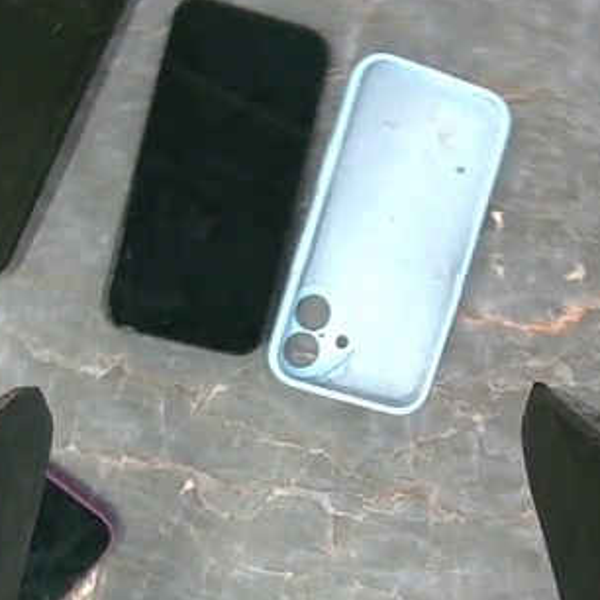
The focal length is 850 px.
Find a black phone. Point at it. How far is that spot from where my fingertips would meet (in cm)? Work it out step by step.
Where the fingertips would meet: at (285, 408), depth ≈ 14.9 cm
Black phone: at (246, 61), depth ≈ 36.5 cm
Ahead = object depth - fingertip depth = 36.5 - 14.9 = 21.6 cm
Right of the fingertips ≈ -2.0 cm
Down from the fingertips ≈ -12.4 cm
Total distance = √(ahead² + right² + down²) = √(21.6² + (-2.0)² + (-12.4)²) = 25.0 cm
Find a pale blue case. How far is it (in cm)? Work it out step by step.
Pixel: (406, 179)
Opposite edges: (338, 399), (440, 73)
Size in pixels = √((440 - 338)² + (399 - 73)²) = 342 px
True size ≈ 15.4 cm
Depth = focal length · true size / size in pixels = 850 · 15.4 / 342 = 38.3 cm
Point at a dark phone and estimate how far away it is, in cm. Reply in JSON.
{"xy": [8, 32], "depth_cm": 35.2}
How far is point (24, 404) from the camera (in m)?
0.14
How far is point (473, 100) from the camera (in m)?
0.39
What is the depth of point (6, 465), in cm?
12.7
